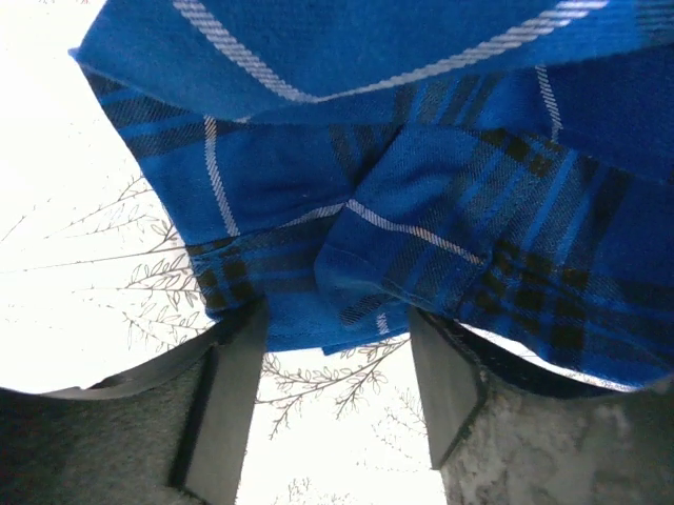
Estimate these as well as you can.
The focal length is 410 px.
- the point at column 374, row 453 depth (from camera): 16.2 centimeters
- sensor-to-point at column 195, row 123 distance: 11.8 centimeters
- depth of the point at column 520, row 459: 6.1 centimeters
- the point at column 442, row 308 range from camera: 13.6 centimeters
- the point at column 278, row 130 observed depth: 12.4 centimeters
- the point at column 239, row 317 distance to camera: 12.6 centimeters
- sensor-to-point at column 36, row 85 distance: 14.2 centimeters
